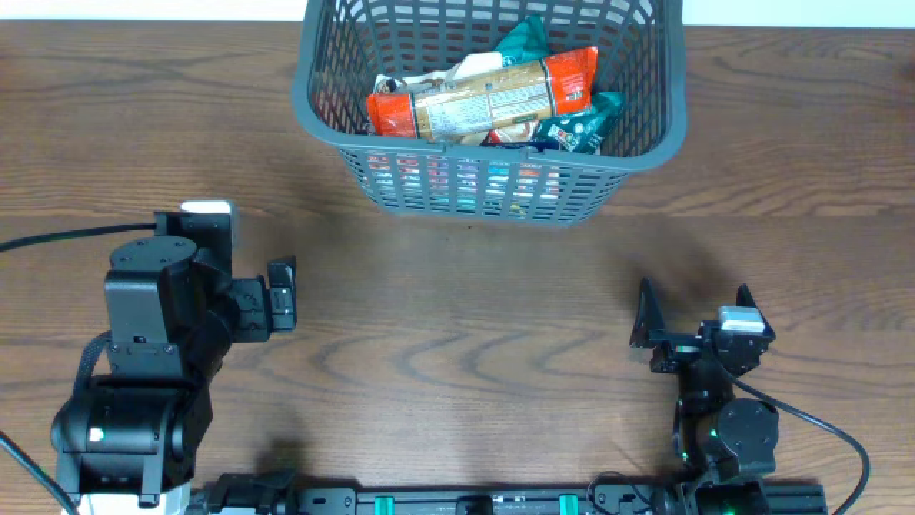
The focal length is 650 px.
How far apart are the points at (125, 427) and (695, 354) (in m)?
0.543
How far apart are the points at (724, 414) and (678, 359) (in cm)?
10.6
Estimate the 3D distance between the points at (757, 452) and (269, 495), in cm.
47.9
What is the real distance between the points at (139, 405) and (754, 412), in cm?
51.5
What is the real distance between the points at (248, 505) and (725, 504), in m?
0.477
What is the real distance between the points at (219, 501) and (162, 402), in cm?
29.7
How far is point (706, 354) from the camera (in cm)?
69.5
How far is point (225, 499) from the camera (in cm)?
67.0
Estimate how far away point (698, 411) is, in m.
0.684
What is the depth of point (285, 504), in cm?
69.8
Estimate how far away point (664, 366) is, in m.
0.731
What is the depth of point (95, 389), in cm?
43.0
